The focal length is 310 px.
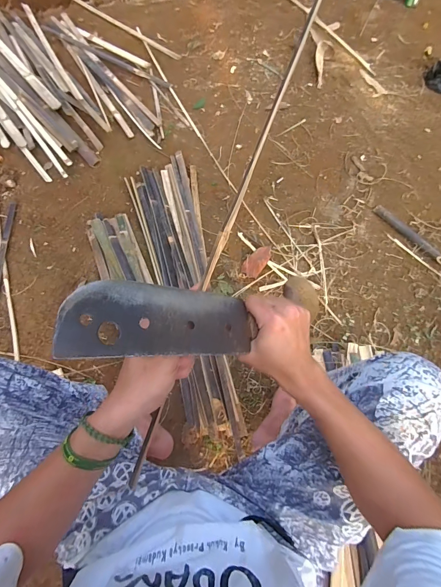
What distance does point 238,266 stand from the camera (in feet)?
3.419

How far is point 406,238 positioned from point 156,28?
1564 mm

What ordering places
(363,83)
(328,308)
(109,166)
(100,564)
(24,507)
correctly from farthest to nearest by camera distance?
(363,83), (109,166), (328,308), (100,564), (24,507)

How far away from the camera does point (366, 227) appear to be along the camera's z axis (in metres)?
1.164

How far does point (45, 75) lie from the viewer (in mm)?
1266

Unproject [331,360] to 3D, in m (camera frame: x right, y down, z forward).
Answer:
(0.321, 0.191, 0.903)

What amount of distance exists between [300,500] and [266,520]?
0.194ft

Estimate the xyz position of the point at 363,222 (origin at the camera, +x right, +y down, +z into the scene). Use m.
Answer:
(0.542, -0.272, 1.164)

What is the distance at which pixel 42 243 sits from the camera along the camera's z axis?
1.021 m

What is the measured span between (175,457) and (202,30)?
1.914 meters

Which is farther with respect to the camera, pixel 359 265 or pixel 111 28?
pixel 111 28

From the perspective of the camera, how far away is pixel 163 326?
0.975 feet

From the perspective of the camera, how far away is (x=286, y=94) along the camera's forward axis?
1.421 metres

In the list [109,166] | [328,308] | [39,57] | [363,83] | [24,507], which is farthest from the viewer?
[363,83]

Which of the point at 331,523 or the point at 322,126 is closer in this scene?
the point at 331,523

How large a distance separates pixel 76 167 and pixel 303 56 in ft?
4.103

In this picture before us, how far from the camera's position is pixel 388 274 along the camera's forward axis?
1091 mm

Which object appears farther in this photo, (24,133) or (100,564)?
(24,133)

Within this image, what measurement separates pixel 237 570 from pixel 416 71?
2058 millimetres

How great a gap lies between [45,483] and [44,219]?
3.215 feet

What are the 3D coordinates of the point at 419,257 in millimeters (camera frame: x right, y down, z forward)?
(717, -135, 1116)

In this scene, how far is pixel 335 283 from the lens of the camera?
1056 mm

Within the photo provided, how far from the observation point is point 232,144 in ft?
4.062
